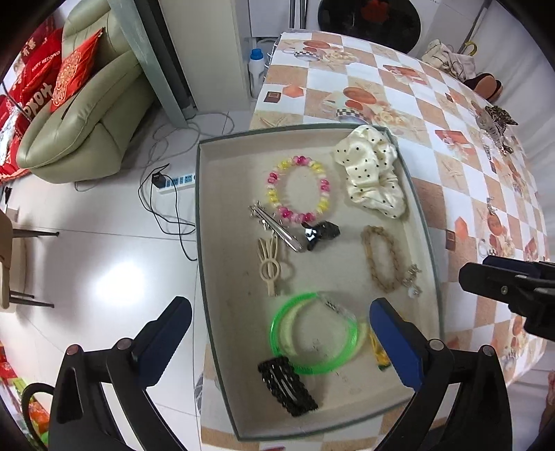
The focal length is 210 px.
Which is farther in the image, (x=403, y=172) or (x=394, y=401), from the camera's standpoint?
(x=403, y=172)

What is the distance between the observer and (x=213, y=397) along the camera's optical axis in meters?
0.164

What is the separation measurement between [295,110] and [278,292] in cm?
22.7

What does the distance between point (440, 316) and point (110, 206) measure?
1.221 m

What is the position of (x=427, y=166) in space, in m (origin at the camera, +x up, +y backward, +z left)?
(0.098, -0.233, -0.205)

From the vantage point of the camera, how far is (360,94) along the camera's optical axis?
0.262 meters

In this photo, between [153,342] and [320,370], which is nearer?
[153,342]

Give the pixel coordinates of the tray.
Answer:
(204,243)

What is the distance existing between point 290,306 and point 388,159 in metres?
0.169

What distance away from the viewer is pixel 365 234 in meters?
0.204

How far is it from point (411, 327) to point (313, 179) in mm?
175

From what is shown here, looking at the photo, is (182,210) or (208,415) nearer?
(208,415)

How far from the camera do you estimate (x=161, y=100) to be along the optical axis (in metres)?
0.702

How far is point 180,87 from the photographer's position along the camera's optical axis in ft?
2.317

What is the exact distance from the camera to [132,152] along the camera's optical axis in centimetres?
87.9

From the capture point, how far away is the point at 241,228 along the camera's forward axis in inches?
8.00

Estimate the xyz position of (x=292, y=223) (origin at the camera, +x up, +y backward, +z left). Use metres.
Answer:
(0.013, -0.204, -0.012)

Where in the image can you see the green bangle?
(312, 333)

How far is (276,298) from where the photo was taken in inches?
7.40
